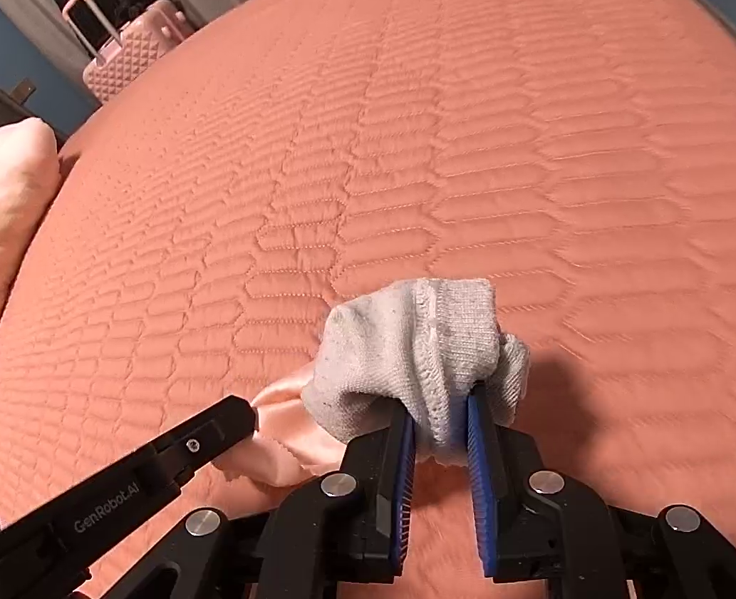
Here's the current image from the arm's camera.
- the surface at (399,483)-the surface at (78,110) closer to camera: surface at (399,483)
- closest to lens, the surface at (649,329) or the surface at (516,136): surface at (649,329)
- d(the surface at (399,483), the surface at (666,49)) (mm): 323
